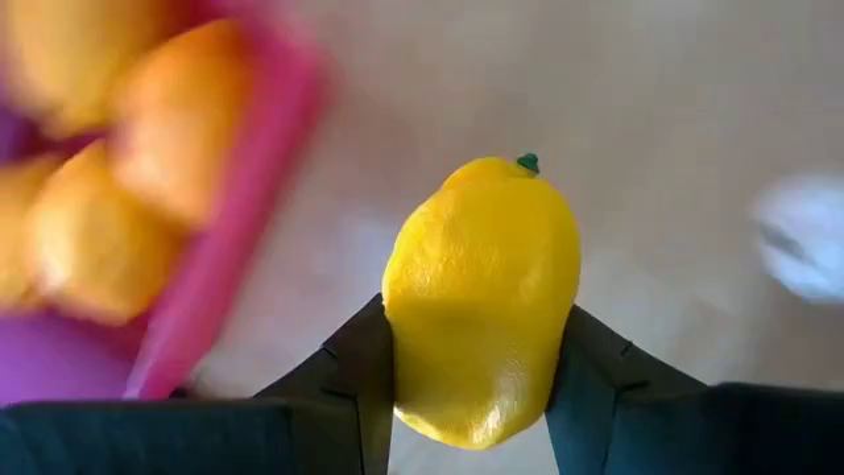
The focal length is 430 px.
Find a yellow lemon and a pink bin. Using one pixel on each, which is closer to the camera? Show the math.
Yellow lemon: pixel (107, 248), depth ≈ 15.9 cm
Pink bin: pixel (69, 358), depth ≈ 18.7 cm
Depths: 15.9 < 18.7
Answer: yellow lemon
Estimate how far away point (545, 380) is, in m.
0.083
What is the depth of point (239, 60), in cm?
14.9
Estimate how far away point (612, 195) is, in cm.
17.1
